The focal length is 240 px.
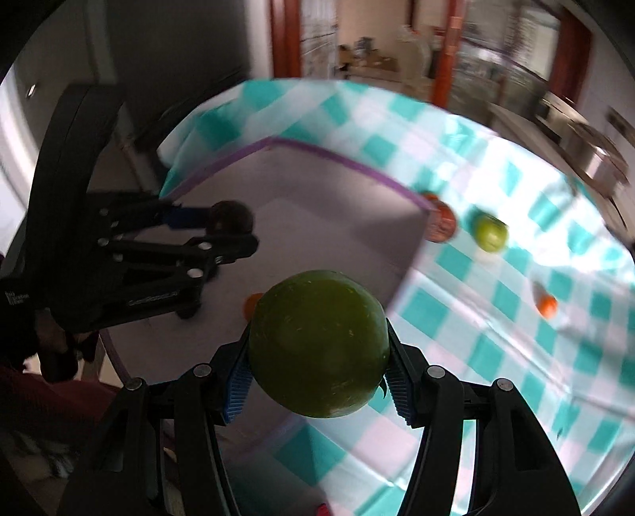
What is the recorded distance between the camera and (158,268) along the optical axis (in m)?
0.098

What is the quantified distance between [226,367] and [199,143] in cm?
30.7

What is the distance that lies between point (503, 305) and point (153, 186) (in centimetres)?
77.1

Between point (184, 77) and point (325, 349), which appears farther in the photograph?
point (184, 77)

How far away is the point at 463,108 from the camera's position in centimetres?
114.7

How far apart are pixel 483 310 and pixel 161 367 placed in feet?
1.464

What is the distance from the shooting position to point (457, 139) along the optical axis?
0.339 meters

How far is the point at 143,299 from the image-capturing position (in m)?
0.086

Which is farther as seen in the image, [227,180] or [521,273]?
[521,273]

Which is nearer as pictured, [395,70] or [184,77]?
[184,77]

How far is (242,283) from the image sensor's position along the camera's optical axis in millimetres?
311

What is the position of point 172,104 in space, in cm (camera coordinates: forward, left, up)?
(45.1, 37.9, 41.0)

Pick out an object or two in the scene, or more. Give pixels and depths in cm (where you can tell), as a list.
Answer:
- reddish fruit [441, 220]
- large dark green fruit [318, 343]: 7.3 cm

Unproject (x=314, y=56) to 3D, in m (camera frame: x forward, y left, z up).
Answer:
(1.452, 0.029, 1.657)

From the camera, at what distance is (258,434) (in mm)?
209

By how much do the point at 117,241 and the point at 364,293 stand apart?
0.122m

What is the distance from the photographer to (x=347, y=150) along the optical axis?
0.405m

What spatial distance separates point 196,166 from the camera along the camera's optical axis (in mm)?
288
